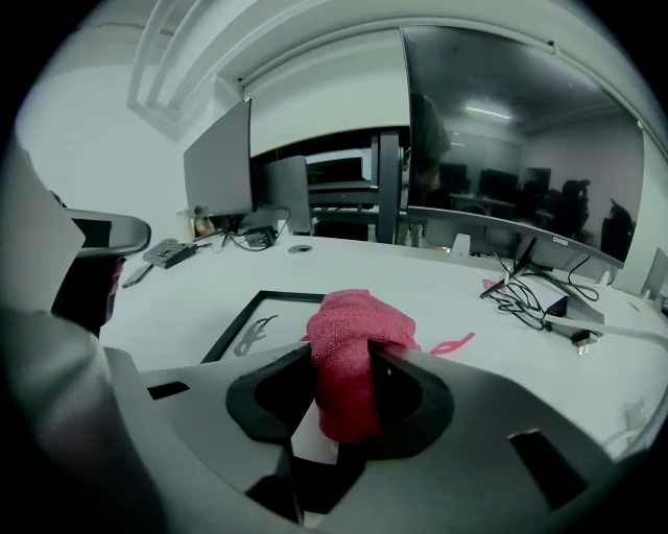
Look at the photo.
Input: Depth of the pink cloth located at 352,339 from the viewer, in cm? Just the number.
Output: 9.1
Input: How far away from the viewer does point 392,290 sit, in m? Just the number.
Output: 0.227
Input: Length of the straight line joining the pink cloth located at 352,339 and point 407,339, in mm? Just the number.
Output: 40
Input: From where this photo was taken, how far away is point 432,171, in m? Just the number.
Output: 0.200
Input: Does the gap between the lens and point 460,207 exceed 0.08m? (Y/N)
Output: Y
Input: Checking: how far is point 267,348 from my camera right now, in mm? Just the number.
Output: 135
